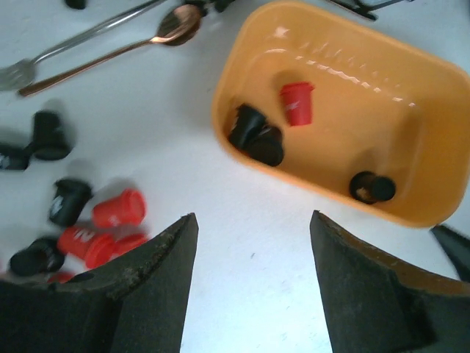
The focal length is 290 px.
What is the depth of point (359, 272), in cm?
8.6
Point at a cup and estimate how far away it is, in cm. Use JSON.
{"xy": [296, 95], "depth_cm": 29.1}
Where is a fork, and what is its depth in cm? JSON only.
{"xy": [18, 75], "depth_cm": 30.1}
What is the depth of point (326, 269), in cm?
11.6
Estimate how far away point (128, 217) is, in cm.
27.0
